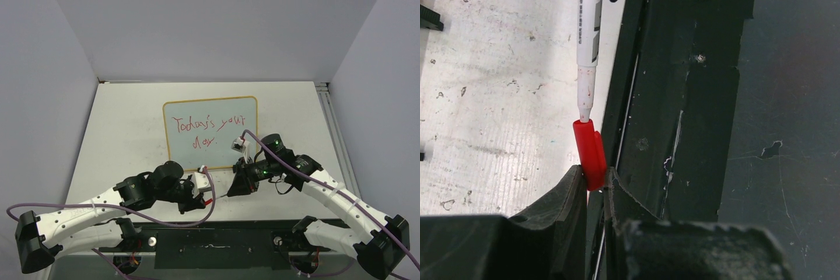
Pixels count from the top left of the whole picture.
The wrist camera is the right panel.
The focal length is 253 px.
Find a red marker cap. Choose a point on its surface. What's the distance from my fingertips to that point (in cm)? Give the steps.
Where the fingertips would meet: pixel (594, 171), depth ≈ 14.9 cm
Red marker cap: pixel (590, 152), depth ≈ 13.5 cm
Forward = object depth − fingertip depth = 13.5 − 14.9 = -1.4 cm
Right of the fingertips ≈ -0.2 cm
Down from the fingertips ≈ -1.2 cm
Distance = √(forward² + right² + down²) = √((-1.4)² + (-0.2)² + (-1.2)²) = 1.9 cm
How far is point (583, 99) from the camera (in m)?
0.126
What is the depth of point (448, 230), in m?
0.032
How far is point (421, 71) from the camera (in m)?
0.267
